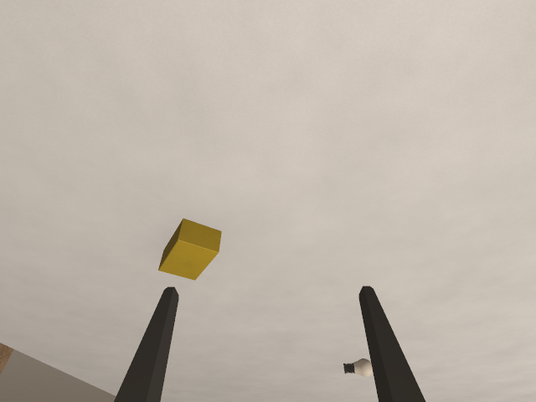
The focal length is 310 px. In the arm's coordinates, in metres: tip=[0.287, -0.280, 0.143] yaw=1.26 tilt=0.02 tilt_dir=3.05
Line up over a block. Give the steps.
Block: pixel (190, 249)
Spot straight below the gripper: (268, 188)
Offset right in the picture: about -0.047 m
Offset up in the picture: about -0.036 m
Picture right, in the arm's axes = (cos(yaw), sin(yaw)) = (cos(1.26), sin(1.26)) = (0.306, 0.952)
Picture up, in the arm's axes = (-sin(yaw), cos(yaw)) = (-0.952, 0.306)
Move = offset right * picture right + offset up * picture up = -0.047 * (0.306, 0.952) + (-0.036) * (-0.952, 0.306) = (0.020, -0.056) m
Goal = tip + move = (0.287, -0.280) + (0.020, -0.056) = (0.307, -0.336) m
Length of the move = sqrt(0.020^2 + (-0.056)^2) = 0.059 m
Lined up already (within 0.02 m)? 0.059 >= 0.02, so no
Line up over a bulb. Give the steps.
Bulb: pixel (359, 368)
Spot straight below the gripper: (268, 188)
Offset right in the picture: about 0.112 m
Offset up in the picture: about -0.296 m
Picture right, in the arm's axes = (cos(yaw), sin(yaw)) = (cos(1.26), sin(1.26)) = (0.306, 0.952)
Picture up, in the arm's axes = (-sin(yaw), cos(yaw)) = (-0.952, 0.306)
Move = offset right * picture right + offset up * picture up = 0.112 * (0.306, 0.952) + (-0.296) * (-0.952, 0.306) = (0.316, 0.016) m
Goal = tip + move = (0.287, -0.280) + (0.316, 0.016) = (0.603, -0.264) m
Length of the move = sqrt(0.316^2 + 0.016^2) = 0.316 m
Lined up already (within 0.02 m)? 0.316 >= 0.02, so no
